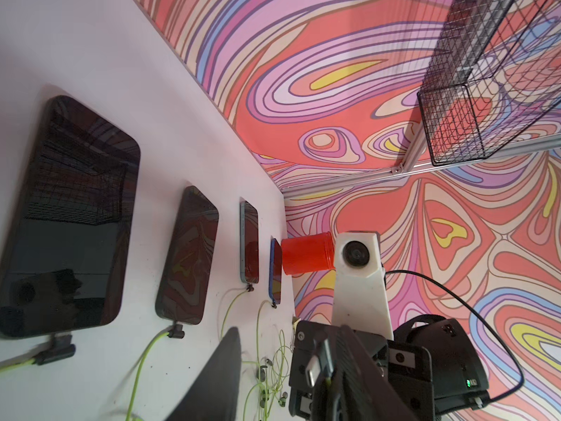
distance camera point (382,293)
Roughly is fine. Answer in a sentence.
Measured from the camera, point (382,293) is 19 centimeters away.
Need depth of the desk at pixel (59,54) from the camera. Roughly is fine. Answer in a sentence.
The camera depth at the desk at pixel (59,54) is 18 centimeters.
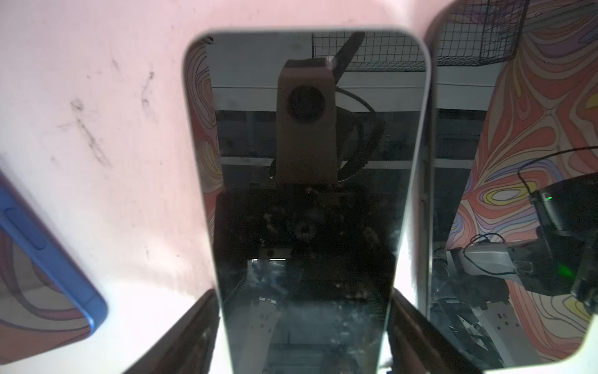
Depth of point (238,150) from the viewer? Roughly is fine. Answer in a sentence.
The distance between the lens and point (238,150) is 7 centimeters.
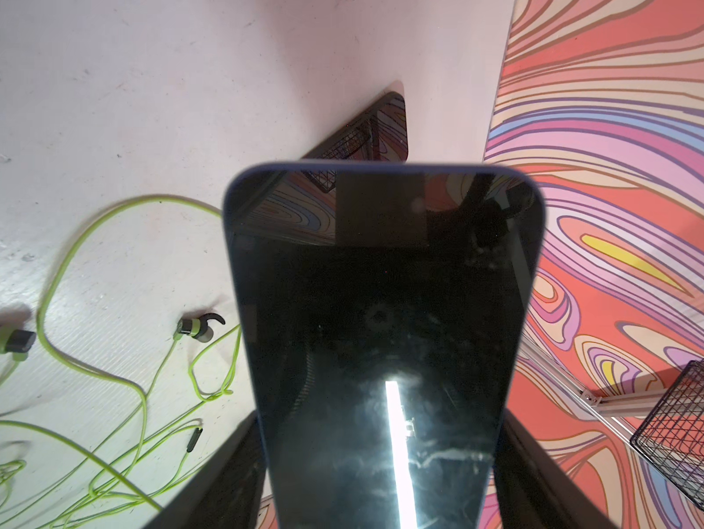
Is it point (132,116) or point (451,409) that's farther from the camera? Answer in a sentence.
In terms of distance to the camera, between point (132,116) and point (451,409) the larger belongs to point (132,116).
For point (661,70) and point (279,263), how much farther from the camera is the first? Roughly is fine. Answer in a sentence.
The depth of point (661,70) exceeds that of point (279,263) by 18 centimeters.
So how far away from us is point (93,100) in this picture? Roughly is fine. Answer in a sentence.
From the lens, point (93,100) is about 13 centimeters away.
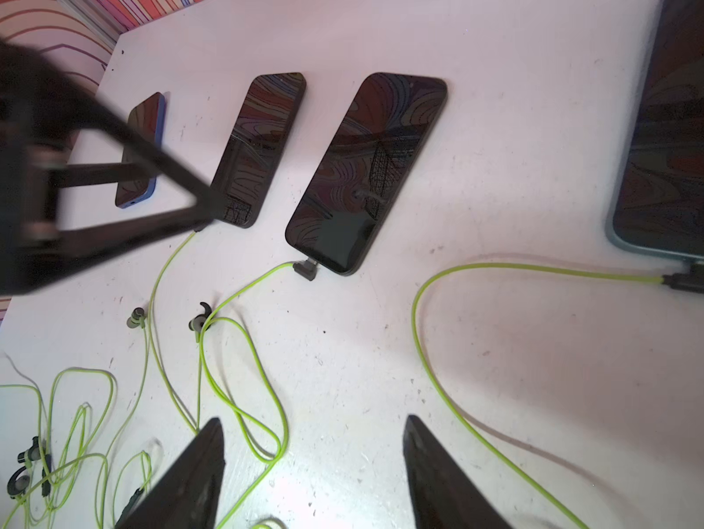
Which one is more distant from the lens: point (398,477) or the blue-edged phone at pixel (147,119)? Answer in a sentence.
Of point (398,477) and the blue-edged phone at pixel (147,119), the one sitting further away is the blue-edged phone at pixel (147,119).
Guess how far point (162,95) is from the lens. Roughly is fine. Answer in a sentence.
Relative to the camera, point (162,95) sits at a depth of 37 centimeters.
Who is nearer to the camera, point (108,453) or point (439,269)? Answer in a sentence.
Looking at point (108,453) and point (439,269), what sits nearer the lens is point (439,269).
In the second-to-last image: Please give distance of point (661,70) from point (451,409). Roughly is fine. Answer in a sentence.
From point (661,70) to point (451,409) it is 38 centimeters.
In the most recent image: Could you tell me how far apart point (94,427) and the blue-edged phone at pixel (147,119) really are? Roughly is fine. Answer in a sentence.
The blue-edged phone at pixel (147,119) lies at a distance from point (94,427) of about 36 centimeters.
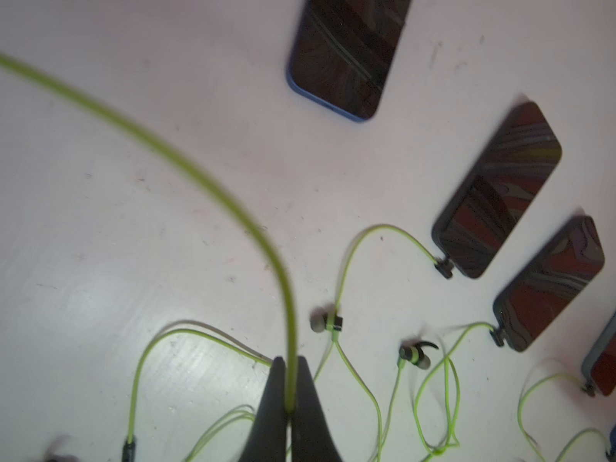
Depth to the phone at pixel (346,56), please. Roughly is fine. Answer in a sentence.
Looking through the camera, the phone at pixel (346,56) is about 18 centimeters away.
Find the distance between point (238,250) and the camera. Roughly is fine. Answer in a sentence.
Measured from the camera, point (238,250) is 17 centimeters away.
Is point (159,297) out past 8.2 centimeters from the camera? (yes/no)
Yes
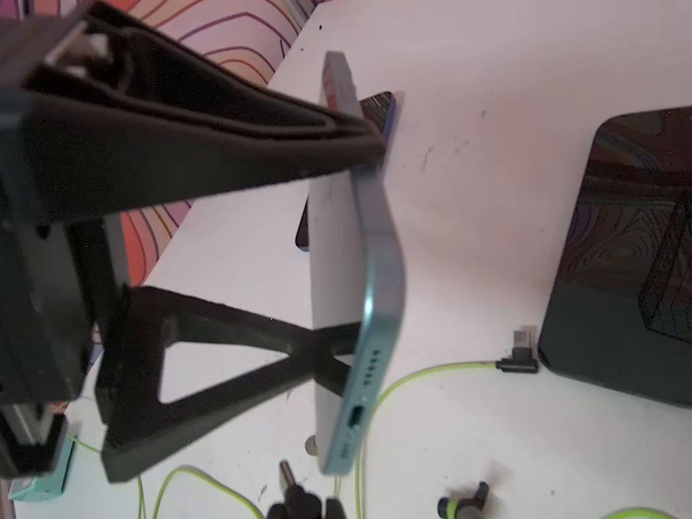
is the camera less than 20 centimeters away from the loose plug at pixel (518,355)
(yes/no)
No
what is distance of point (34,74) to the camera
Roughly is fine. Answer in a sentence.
The depth of point (34,74) is 7 centimeters.
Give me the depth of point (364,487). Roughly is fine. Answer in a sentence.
From the viewpoint of this photo, point (364,487) is 25 centimeters away.
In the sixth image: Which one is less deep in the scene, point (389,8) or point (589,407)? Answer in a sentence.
When point (389,8) and point (589,407) are compared by distance to the camera, the closer is point (589,407).
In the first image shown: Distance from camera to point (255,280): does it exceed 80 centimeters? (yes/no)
No
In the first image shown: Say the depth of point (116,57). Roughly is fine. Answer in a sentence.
The range from the camera to point (116,57) is 23 centimeters.
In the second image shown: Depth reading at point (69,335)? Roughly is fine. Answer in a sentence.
Point (69,335) sits 9 centimeters from the camera.
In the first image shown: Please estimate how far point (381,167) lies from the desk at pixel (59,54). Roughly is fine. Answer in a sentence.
The distance of point (381,167) from the desk at pixel (59,54) is about 84 centimeters.
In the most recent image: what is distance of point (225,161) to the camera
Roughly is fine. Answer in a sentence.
The z-distance from the camera to point (225,161) is 9 centimeters.
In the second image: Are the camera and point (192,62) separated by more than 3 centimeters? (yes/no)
Yes
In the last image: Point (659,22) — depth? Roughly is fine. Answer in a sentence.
The distance from the camera to point (659,22) is 30 centimeters.
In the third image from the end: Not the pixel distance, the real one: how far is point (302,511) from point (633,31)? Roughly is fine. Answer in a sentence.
Taking depth into account, point (302,511) and point (633,31) are 34 centimeters apart.
